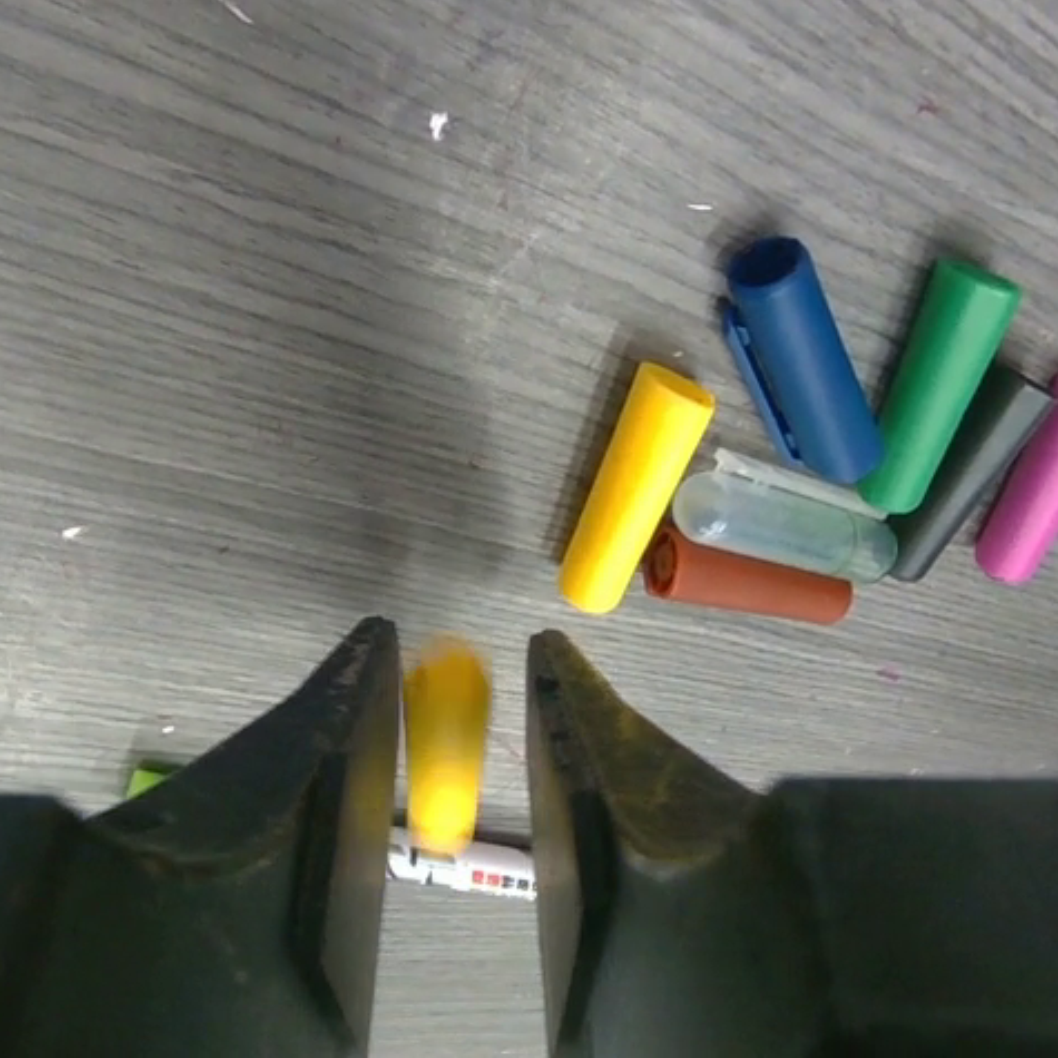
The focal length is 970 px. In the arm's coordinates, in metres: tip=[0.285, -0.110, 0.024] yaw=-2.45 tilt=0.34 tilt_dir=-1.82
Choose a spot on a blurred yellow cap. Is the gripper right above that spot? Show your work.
Blurred yellow cap: pixel (444, 742)
Going straight down, the gripper lands at: (458, 644)
Offset right in the picture ≈ -0.007 m
Offset up in the picture ≈ -0.002 m
Picture right, in the arm's axes = (cos(yaw), sin(yaw)) = (cos(-2.45), sin(-2.45)) = (-0.770, -0.638)
Picture up, in the arm's axes = (-sin(yaw), cos(yaw)) = (0.638, -0.770)
Move = offset right × picture right + offset up × picture up = -0.007 × (-0.770, -0.638) + (-0.002) × (0.638, -0.770) = (0.004, 0.006) m
Target = tip + move = (0.285, -0.110) + (0.004, 0.006) = (0.289, -0.104) m
Length of the move = √(0.004² + 0.006²) = 0.007 m
Lined up (within 0.02 m)? 0.007 < 0.02, so yes
